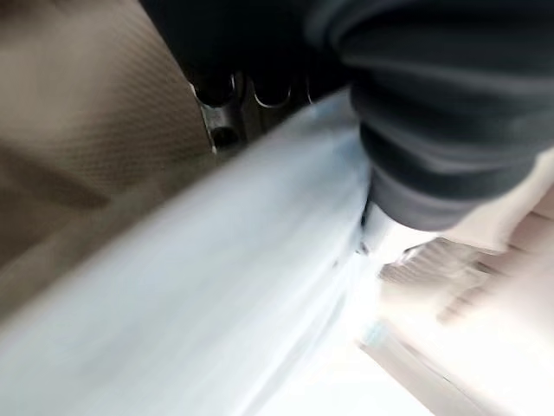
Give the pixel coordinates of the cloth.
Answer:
[217,295]

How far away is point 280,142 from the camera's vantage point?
84 millimetres

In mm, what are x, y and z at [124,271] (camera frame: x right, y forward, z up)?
(-44, 75, -13)

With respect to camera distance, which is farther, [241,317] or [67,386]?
[241,317]

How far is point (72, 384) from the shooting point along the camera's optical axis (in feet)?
0.23

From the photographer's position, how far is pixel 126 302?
0.08m

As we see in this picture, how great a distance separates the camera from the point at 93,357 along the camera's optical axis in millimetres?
71

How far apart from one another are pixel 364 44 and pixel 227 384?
116 mm

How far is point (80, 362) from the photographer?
7.0cm

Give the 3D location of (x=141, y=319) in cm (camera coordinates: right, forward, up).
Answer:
(-4.0, 7.7, -2.7)

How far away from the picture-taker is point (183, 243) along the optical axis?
0.260ft

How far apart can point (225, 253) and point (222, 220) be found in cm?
1.1

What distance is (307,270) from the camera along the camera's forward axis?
102 millimetres

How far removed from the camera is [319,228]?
0.324 feet

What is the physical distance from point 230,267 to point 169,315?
0.02 metres
